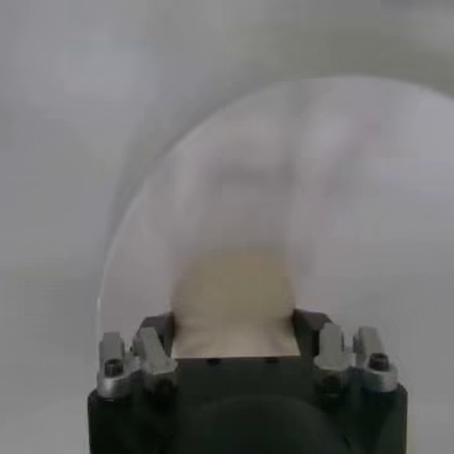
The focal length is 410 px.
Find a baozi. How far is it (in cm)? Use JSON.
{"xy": [233, 296], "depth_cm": 23.6}
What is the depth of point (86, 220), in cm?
27.9
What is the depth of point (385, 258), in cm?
28.2
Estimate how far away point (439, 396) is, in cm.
28.2
